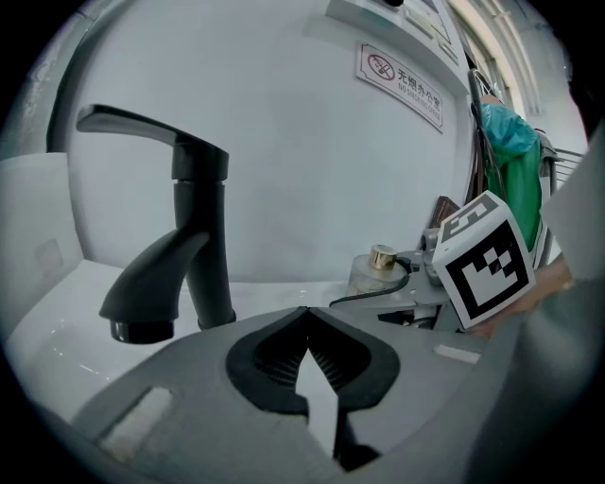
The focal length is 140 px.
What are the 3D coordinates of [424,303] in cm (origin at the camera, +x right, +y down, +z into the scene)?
(9.7, 5.2, 8.9)

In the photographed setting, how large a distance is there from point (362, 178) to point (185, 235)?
0.234m

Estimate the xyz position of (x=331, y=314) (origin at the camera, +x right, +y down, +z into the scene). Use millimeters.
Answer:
(19, 53, 94)

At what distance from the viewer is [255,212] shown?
191 millimetres

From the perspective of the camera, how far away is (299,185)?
19.2 centimetres

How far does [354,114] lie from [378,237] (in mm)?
214

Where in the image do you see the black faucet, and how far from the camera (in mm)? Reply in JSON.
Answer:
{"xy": [189, 237], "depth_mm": 72}

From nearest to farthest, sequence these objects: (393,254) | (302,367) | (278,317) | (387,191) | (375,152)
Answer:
(278,317), (302,367), (393,254), (375,152), (387,191)

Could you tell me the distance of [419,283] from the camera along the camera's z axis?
0.348 feet

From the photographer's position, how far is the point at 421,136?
0.202m

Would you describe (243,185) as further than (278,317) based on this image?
Yes

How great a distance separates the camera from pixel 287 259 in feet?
0.737

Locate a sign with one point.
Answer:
(401, 79)

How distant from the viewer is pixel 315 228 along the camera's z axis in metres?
0.218

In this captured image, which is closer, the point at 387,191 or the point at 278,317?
the point at 278,317

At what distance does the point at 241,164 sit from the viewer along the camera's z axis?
16.7 cm

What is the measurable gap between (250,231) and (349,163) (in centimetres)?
17.9

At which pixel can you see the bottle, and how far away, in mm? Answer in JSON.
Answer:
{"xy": [378, 268], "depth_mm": 146}

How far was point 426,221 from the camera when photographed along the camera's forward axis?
0.268 m

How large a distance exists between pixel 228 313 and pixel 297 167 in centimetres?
19.8
